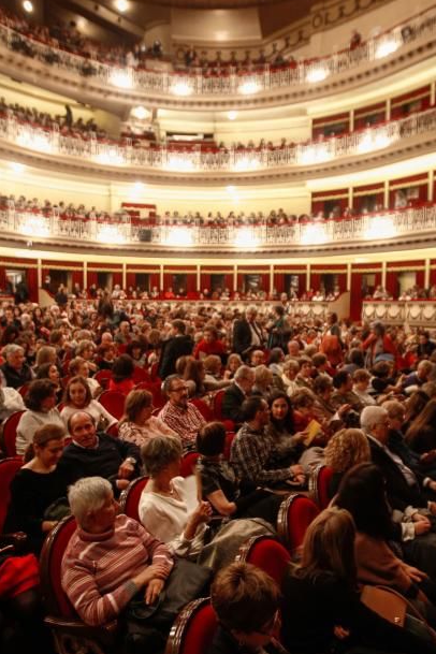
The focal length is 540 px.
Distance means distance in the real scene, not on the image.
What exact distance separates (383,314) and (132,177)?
12.2m

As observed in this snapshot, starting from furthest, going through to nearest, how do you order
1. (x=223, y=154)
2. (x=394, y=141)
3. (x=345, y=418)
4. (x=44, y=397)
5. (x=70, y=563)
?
(x=223, y=154)
(x=394, y=141)
(x=345, y=418)
(x=44, y=397)
(x=70, y=563)

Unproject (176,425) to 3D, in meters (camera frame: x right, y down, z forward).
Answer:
(-0.36, 0.86, 4.63)

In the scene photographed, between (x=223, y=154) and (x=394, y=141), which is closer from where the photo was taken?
(x=394, y=141)

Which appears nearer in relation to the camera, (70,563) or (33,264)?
(70,563)

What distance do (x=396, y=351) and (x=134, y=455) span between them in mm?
6668

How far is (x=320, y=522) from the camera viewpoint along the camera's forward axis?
86.0 inches

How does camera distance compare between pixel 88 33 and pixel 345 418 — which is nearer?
pixel 345 418

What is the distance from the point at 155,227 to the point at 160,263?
96.4 inches

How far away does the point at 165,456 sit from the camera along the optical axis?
276 cm

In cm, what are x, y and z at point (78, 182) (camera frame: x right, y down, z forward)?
(-596, -621, 2331)

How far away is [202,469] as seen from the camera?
3217 mm

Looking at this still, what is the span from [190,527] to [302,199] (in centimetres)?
2343

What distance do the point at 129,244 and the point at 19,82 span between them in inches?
295

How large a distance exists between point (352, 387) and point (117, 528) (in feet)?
13.2

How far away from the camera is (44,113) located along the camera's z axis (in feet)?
74.8

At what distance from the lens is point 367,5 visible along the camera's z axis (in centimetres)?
2176

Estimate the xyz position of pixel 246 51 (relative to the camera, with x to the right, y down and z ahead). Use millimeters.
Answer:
(1378, -13258, 26096)

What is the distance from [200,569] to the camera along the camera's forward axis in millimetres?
2270

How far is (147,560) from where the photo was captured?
2.36 m

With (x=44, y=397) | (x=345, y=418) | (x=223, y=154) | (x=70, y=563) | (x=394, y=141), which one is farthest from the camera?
(x=223, y=154)

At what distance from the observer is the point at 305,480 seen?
3887 mm

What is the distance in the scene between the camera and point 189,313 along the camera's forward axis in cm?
1805
